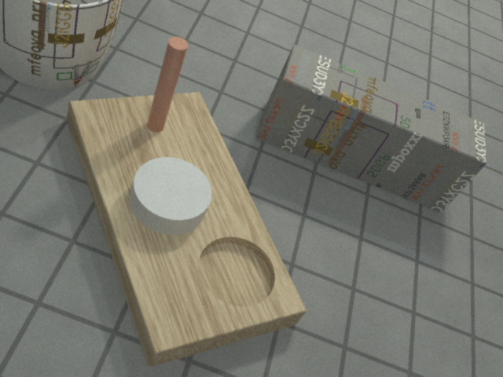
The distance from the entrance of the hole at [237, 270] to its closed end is 0.2 in.
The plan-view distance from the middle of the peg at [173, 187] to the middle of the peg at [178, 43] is 2.1 in.
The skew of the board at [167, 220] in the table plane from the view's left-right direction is 66 deg.
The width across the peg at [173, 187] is 1.5 in.
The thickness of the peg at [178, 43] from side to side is 0.4 in.
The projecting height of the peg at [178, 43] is 2.3 in.
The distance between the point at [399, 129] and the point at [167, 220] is 5.8 in.
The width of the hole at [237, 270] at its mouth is 1.5 in.
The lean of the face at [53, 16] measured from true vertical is 1 deg.
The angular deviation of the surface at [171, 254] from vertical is 90 deg.
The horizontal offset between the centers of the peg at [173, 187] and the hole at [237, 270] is 1.9 in.
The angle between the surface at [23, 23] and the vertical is 3 deg.
